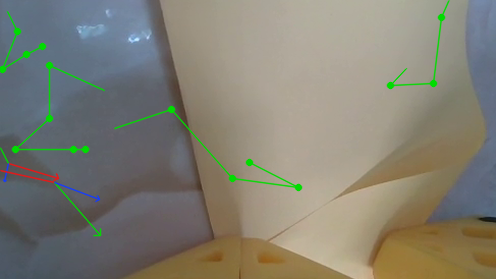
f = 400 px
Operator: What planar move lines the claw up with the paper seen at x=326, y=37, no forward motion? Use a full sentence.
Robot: The lateral and vertical move bringing the gripper in line with the paper seen at x=326, y=37 is 1.9 cm to the right and 4.7 cm up.
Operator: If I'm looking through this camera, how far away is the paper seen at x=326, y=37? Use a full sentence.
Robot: In this image, the depth of the paper seen at x=326, y=37 is roughly 9.2 cm.
